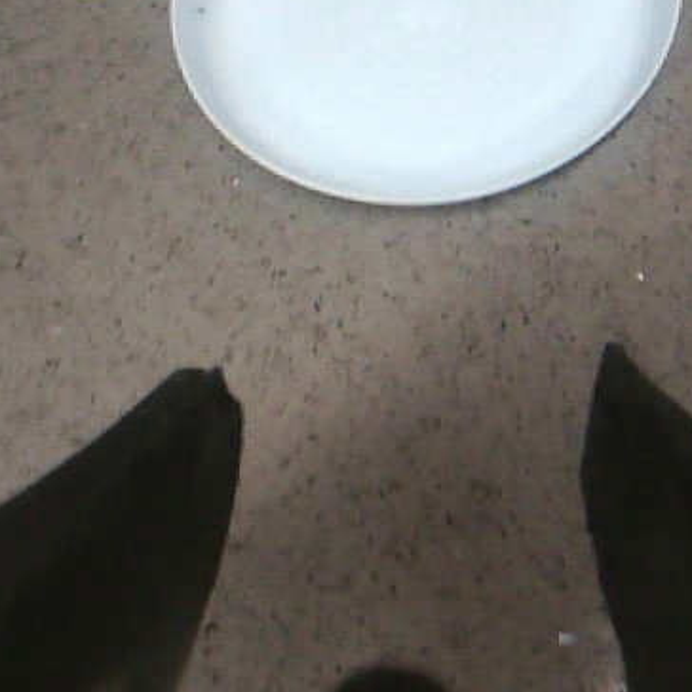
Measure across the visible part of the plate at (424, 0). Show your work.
Actual size ~ 18.3 cm
Edge pixels: (172, 7), (679, 7)
Size in the image = 679 - 172 = 507 px
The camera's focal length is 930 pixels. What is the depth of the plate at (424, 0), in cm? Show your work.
Distance from the camera = focal length * actual size / size in the image = 930 * 18.3 / 507 = 33.6 cm
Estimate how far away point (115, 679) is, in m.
0.085
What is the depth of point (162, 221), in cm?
32.9
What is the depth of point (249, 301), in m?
0.313
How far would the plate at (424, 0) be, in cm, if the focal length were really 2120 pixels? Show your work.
Distance from the camera = focal length * actual size / size in the image = 2120 * 18.3 / 507 = 76.5 cm
